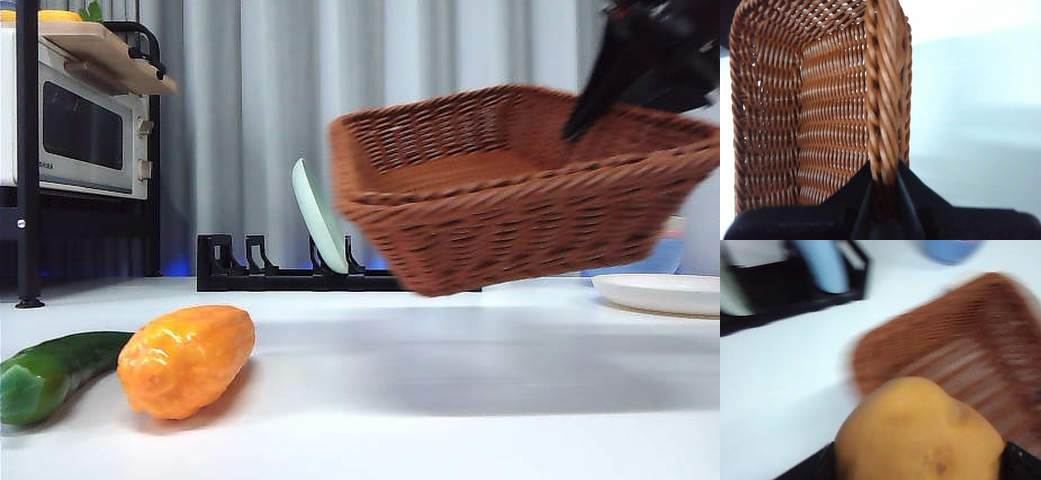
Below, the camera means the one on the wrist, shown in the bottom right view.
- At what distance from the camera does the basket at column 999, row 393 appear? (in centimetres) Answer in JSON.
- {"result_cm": 42.5}
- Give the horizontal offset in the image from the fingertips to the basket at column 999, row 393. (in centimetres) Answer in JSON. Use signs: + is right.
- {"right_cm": 9.7}
